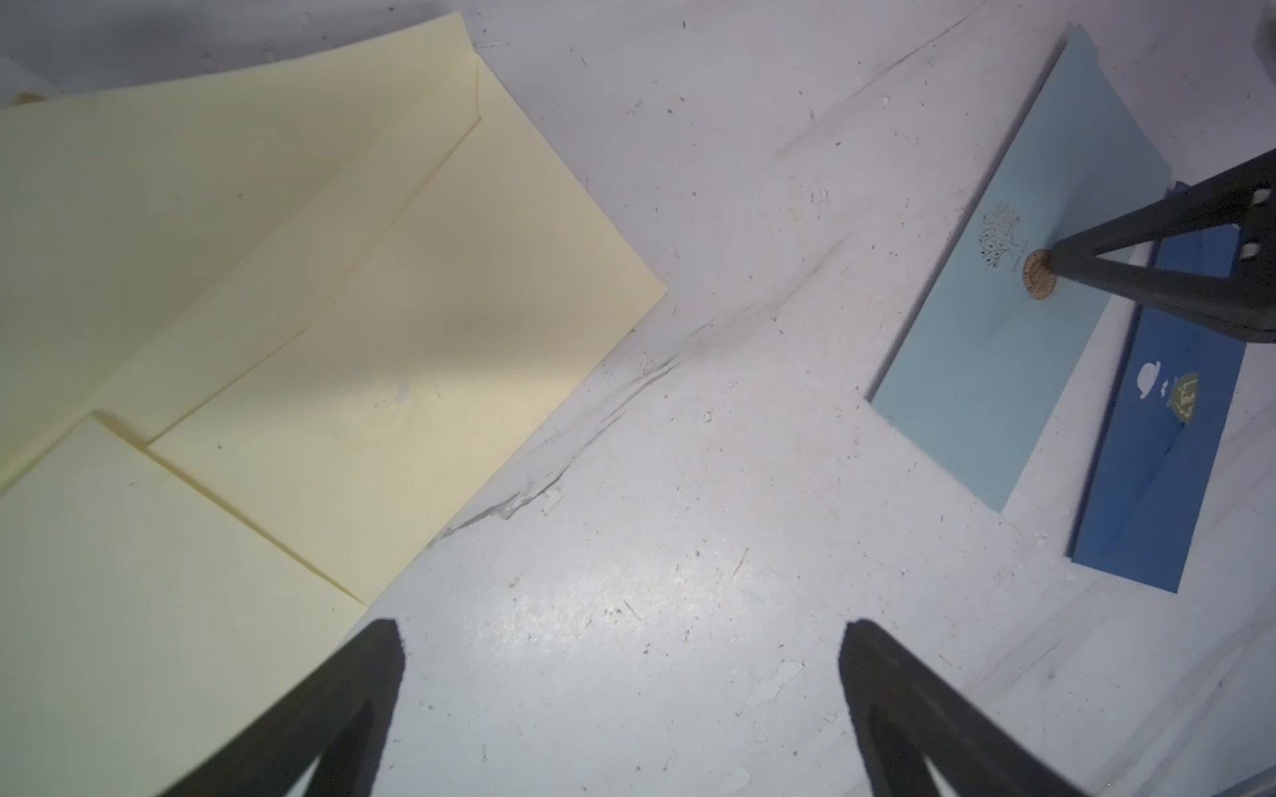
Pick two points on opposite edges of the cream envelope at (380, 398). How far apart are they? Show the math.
Physical size ≈ 17.0 cm
Endpoints: (265, 533), (572, 177)
Size in pixels = sqrt((572 - 265)^2 + (533 - 177)^2) = 470 px
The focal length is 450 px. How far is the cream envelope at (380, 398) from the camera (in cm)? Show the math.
Distance = focal length * physical size / size in pixels = 450 * 17.0 / 470 = 16.3 cm
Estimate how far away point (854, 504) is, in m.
0.227
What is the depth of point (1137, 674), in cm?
29.2
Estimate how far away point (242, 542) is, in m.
0.160
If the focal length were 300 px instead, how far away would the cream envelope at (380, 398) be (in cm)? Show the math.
Distance = focal length * physical size / size in pixels = 300 * 17.0 / 470 = 10.9 cm
